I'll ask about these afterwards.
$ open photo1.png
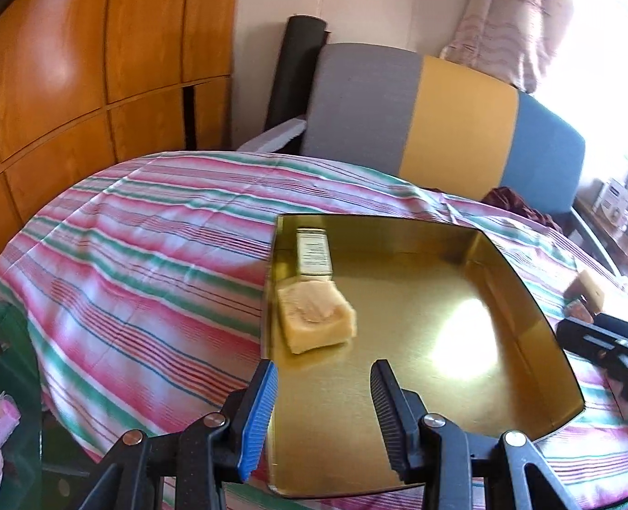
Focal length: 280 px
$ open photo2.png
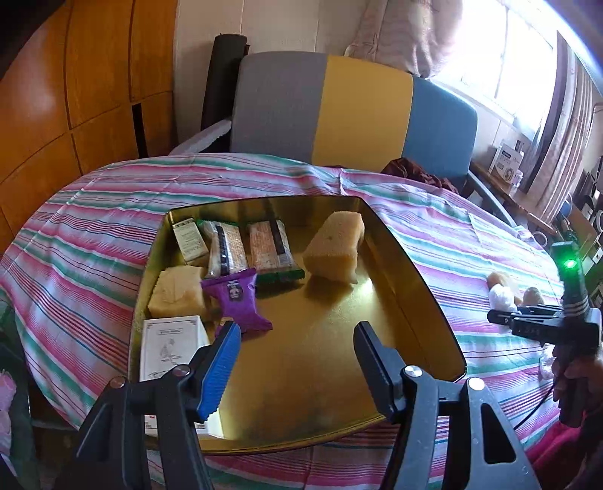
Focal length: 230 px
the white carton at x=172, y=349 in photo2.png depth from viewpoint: 0.148 meters.
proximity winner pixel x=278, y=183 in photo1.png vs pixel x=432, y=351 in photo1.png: Pixel x=432, y=351 in photo1.png.
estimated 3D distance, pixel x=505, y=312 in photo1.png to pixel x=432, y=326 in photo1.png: 0.110 meters.
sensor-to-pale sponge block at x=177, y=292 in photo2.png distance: 0.203 meters.
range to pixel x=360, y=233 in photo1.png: 0.338 meters.
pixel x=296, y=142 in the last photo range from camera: 0.888 meters.
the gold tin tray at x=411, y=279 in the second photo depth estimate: 0.232 meters.
